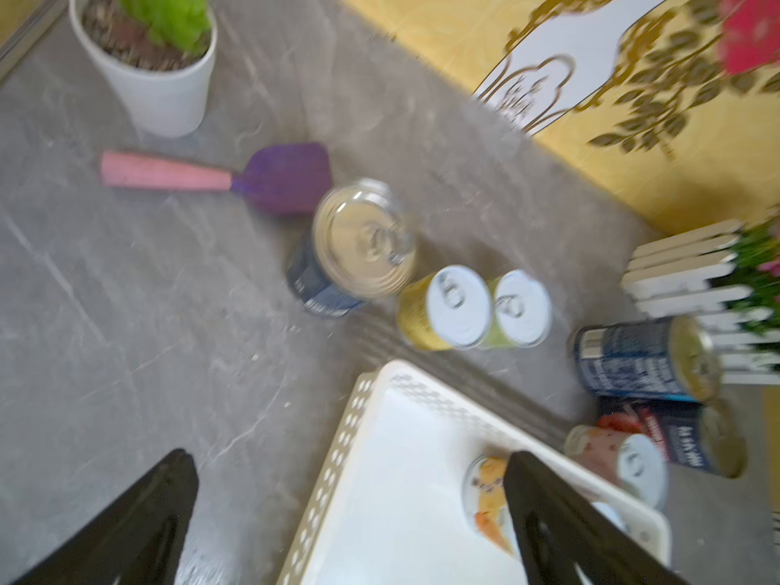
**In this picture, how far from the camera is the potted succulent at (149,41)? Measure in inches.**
9.4 inches.

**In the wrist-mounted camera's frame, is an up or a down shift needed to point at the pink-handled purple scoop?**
Up.

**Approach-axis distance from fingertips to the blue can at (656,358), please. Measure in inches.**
8.2 inches.

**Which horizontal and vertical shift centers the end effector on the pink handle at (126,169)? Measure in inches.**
Left by 7.0 inches, then up by 1.8 inches.

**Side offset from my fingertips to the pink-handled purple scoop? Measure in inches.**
Left by 2.4 inches.

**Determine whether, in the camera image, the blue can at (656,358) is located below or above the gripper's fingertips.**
Above.

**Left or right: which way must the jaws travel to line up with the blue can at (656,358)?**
Right.

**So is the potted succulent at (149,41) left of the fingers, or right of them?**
Left.

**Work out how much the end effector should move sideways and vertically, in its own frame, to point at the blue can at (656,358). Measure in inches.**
Right by 12.9 inches, then down by 5.2 inches.

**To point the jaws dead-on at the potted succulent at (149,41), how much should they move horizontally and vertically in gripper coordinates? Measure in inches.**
Left by 5.6 inches, then up by 5.1 inches.

